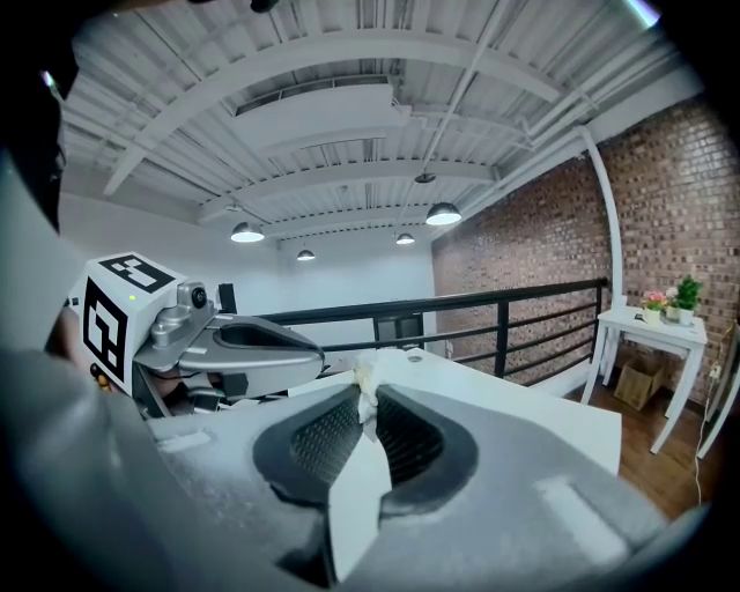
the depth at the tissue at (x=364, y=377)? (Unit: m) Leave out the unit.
0.102
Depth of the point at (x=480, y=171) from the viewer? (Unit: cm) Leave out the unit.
234.1
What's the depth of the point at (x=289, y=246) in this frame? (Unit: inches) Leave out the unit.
212.7
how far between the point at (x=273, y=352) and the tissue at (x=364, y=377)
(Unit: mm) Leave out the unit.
74
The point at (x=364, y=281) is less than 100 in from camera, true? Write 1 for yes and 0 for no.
0
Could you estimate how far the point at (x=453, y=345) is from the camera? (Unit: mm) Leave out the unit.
4922
